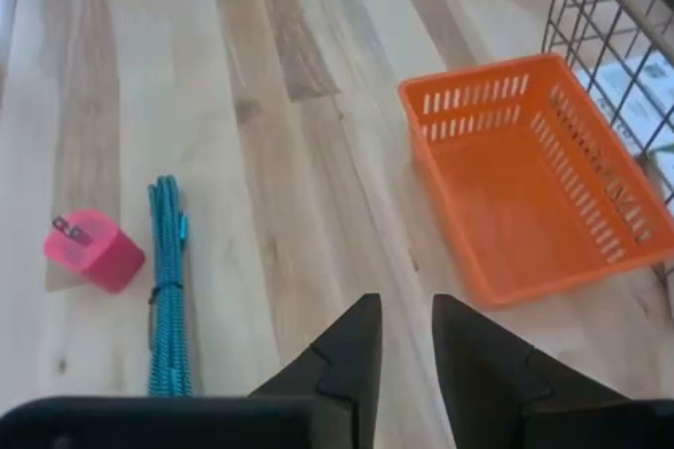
The z-distance from the camera to the pink plug adapter is 23.9cm.
For the pink plug adapter, the width is 3.4cm.
The physical length of the pink plug adapter comes to roughly 5.3cm.
